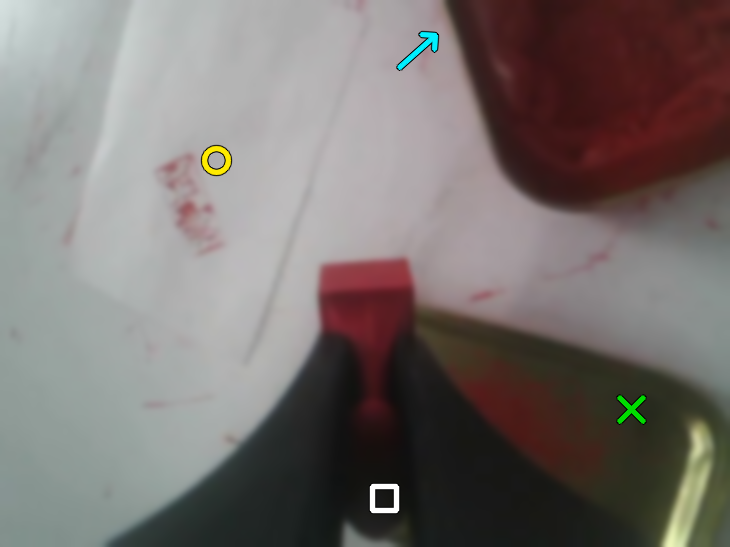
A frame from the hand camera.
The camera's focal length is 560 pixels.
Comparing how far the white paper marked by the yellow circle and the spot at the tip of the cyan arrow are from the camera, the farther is the white paper marked by the yellow circle.
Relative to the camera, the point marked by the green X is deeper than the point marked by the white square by 7 cm.
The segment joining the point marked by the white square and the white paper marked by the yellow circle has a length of 16 cm.
